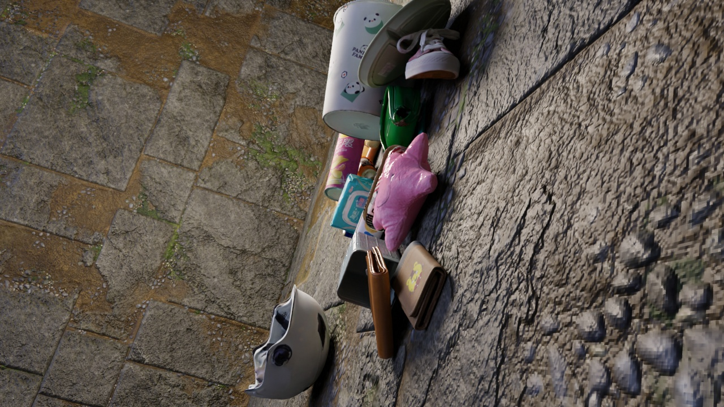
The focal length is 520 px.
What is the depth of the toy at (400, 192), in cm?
84.6
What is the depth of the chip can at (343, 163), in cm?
127.4
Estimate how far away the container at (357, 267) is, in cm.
85.9
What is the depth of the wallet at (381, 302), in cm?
75.4
